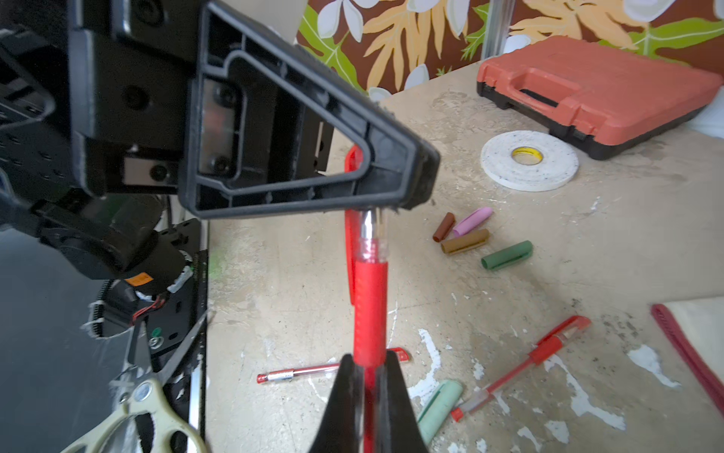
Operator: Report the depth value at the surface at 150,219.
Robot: About 28cm
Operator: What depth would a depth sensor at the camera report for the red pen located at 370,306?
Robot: About 8cm
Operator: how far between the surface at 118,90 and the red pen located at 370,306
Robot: About 10cm
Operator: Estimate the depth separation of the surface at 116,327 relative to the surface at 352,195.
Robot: About 24cm
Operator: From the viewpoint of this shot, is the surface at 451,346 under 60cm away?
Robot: Yes
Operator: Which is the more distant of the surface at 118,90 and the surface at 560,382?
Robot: The surface at 560,382
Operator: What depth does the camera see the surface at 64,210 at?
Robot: About 22cm
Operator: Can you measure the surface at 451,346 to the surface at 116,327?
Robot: About 40cm
